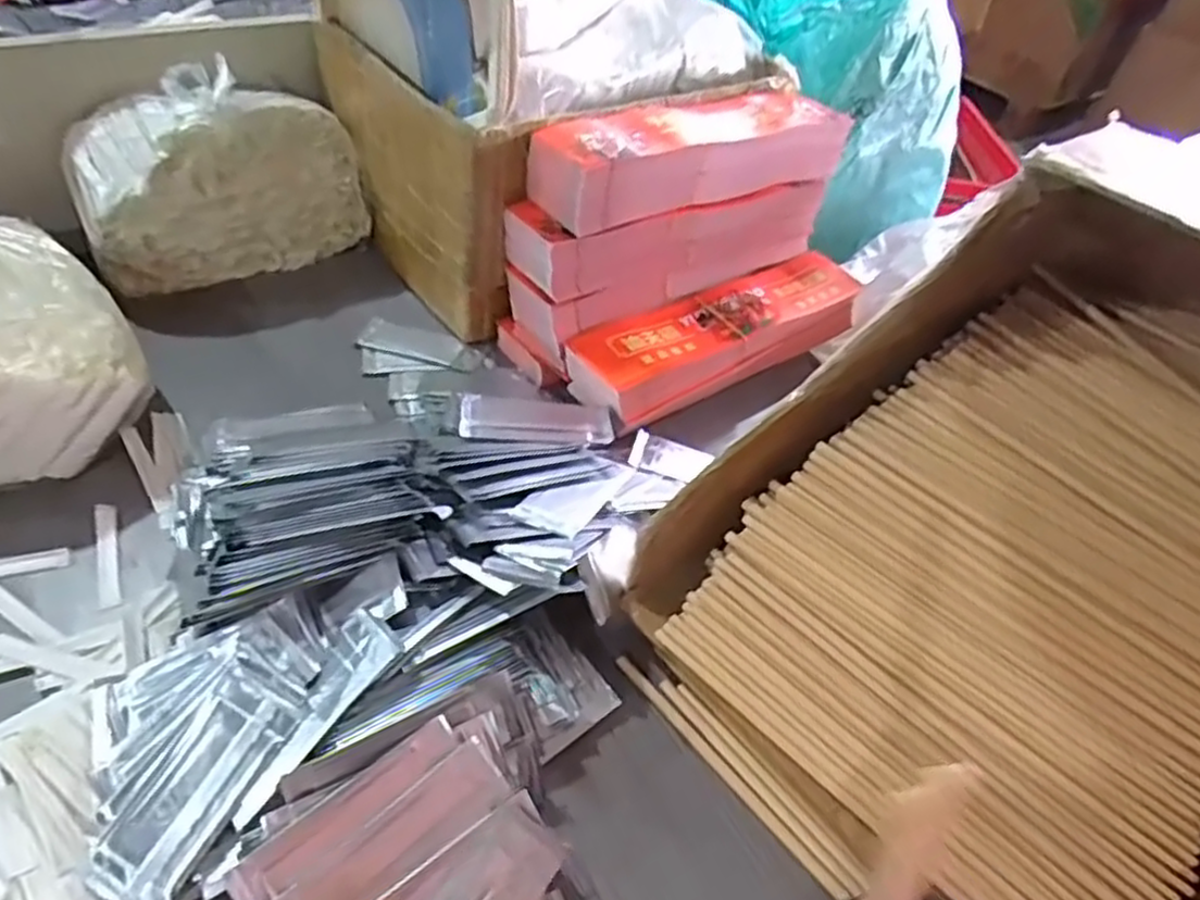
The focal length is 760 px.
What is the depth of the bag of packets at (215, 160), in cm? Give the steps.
Edges: (76, 211), (349, 135)
True size ≈ 28.0 cm
Size in pixels = √((349 − 76)² + (211 − 135)²) = 283 px
Depth = focal length × true size ÷ size in pixels = 760 × 28.0 ÷ 283 = 75.2 cm
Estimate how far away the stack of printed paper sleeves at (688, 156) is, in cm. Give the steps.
Edges: (525, 192), (846, 115)
True size ≈ 30.4 cm
Size in pixels = √((846 − 525)² + (192 − 115)²) = 330 px
Depth = focal length × true size ÷ size in pixels = 760 × 30.4 ÷ 330 = 70.0 cm
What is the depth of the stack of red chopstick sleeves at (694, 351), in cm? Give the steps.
Edges: (568, 391), (861, 286)
True size ≈ 30.9 cm
Size in pixels = √((861 − 568)² + (391 − 286)²) = 311 px
Depth = focal length × true size ÷ size in pixels = 760 × 30.9 ÷ 311 = 75.5 cm
